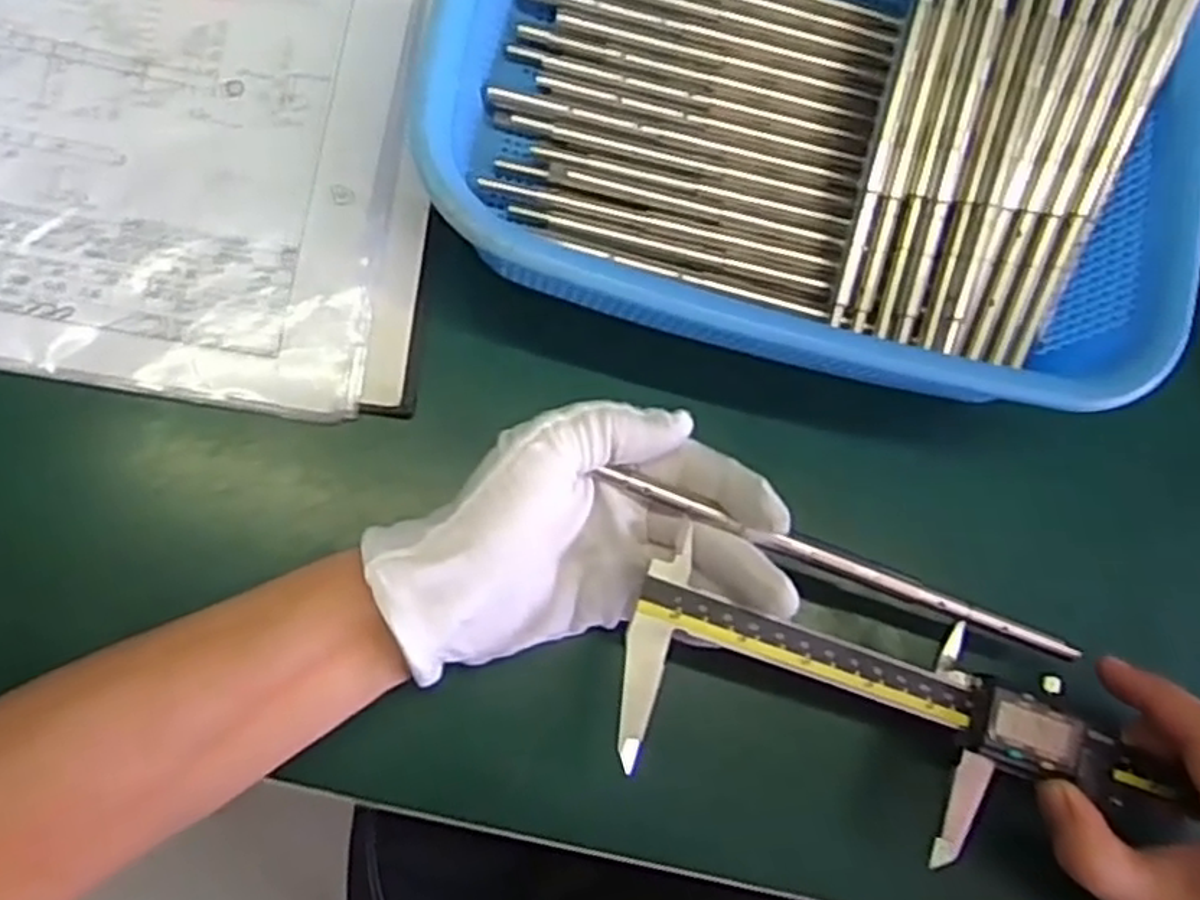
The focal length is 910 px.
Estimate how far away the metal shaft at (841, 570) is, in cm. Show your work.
Endpoints: (597, 472), (1081, 658)
Real span ~ 18.9 cm
Span in pixels = sqrt((1081 - 597)**2 + (658 - 472)**2) = 519 px
Depth = focal length * real span / span in pixels = 910 * 18.9 / 519 = 33.1 cm
